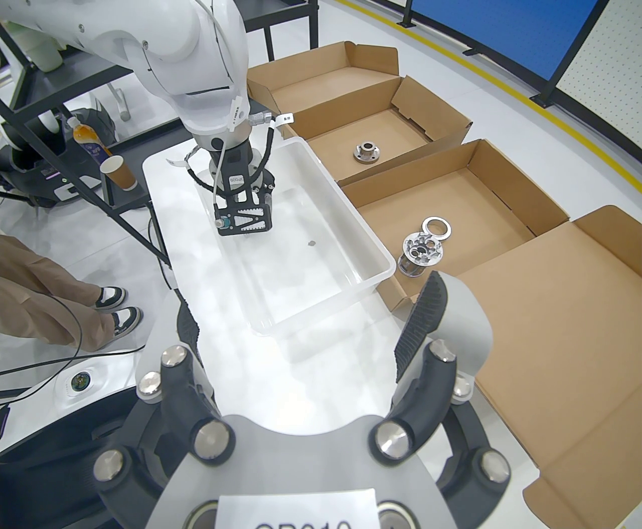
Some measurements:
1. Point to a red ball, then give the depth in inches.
Red ball not found
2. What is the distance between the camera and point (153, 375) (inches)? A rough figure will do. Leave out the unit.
3
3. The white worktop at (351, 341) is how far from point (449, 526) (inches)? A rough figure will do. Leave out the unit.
12
